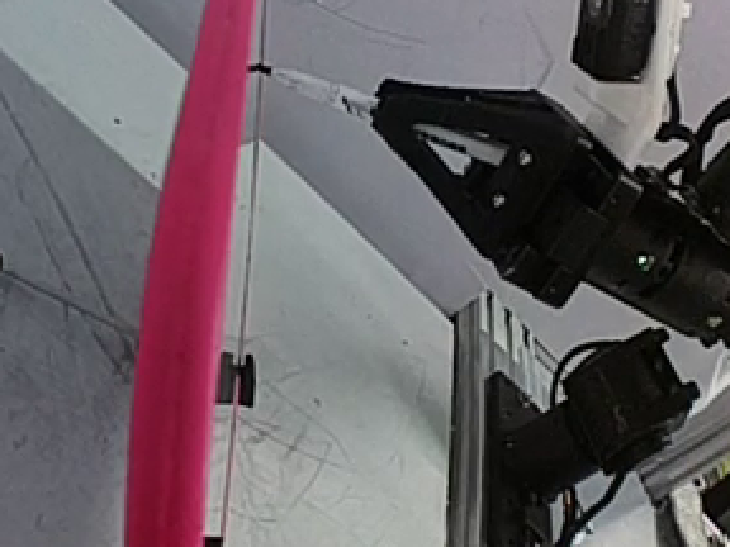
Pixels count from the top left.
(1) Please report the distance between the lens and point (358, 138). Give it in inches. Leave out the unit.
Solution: 28.5
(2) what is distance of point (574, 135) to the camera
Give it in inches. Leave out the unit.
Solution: 14.0
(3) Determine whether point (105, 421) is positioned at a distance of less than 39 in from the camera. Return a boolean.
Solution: True
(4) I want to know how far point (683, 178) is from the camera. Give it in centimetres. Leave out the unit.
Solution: 39.6
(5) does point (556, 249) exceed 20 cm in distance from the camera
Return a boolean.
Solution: True
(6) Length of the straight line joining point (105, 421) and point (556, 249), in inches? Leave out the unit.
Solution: 8.9
